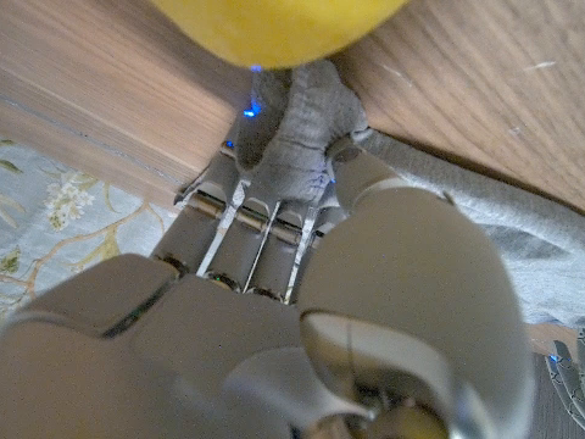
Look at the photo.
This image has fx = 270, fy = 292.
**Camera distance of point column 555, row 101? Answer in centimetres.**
approximately 9.8 cm

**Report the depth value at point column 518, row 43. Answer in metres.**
approximately 0.085 m

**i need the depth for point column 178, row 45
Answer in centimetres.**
approximately 13.3 cm

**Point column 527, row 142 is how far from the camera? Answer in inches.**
approximately 4.6 in

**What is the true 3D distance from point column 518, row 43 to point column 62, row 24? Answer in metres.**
approximately 0.207 m

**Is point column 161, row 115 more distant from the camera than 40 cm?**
no

